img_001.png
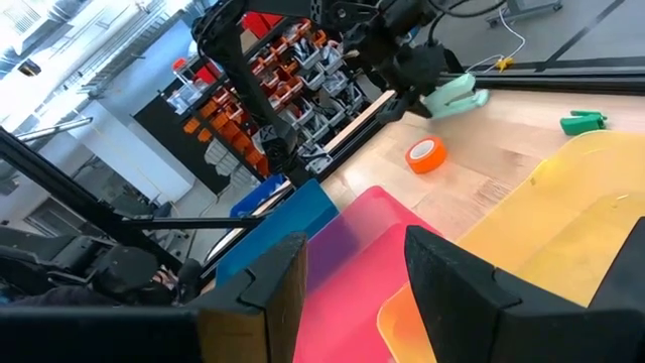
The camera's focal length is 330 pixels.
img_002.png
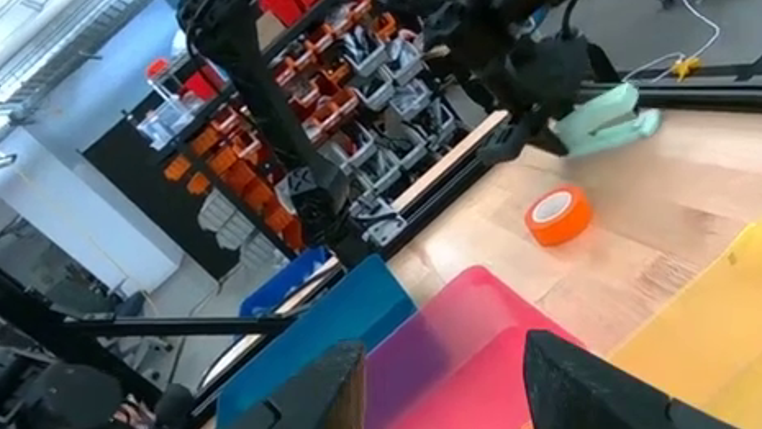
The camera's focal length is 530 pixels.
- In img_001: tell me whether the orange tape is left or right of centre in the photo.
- Right.
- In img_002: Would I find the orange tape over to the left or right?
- Right.
